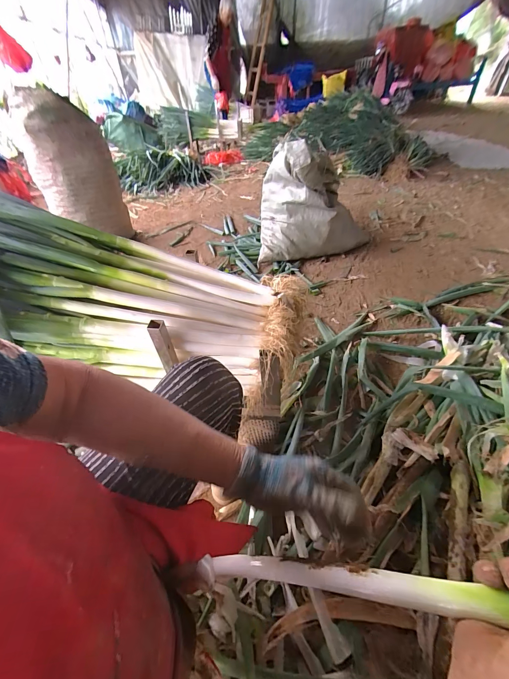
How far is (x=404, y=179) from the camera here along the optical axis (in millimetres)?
2252

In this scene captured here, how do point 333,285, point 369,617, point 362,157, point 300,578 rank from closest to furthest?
point 300,578, point 369,617, point 333,285, point 362,157

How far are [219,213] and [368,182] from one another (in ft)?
4.170

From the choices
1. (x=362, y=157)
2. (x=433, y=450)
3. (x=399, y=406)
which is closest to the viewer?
(x=433, y=450)

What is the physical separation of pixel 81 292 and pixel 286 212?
1061 mm

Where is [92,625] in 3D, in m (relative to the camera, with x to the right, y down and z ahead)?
(-0.098, 0.173, 0.176)

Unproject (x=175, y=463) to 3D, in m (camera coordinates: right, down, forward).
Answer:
(-0.084, 0.131, 0.310)

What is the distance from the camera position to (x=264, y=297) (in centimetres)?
66.5

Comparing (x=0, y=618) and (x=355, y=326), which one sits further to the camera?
(x=355, y=326)

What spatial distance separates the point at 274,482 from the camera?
0.287m

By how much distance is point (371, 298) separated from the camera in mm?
1256

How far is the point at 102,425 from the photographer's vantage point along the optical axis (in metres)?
0.293

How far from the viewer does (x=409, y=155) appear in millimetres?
2279

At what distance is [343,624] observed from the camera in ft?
1.562

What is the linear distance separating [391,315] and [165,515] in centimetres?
106.2

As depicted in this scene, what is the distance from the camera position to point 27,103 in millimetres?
1153

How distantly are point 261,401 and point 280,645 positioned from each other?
41.0cm

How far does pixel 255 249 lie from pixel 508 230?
1.420 meters

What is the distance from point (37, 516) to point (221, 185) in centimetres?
257.0

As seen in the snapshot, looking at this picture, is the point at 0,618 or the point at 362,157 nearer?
the point at 0,618

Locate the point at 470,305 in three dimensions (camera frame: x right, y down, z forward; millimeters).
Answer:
(861, -137, 1168)

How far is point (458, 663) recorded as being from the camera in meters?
0.183

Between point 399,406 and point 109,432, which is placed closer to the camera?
point 109,432
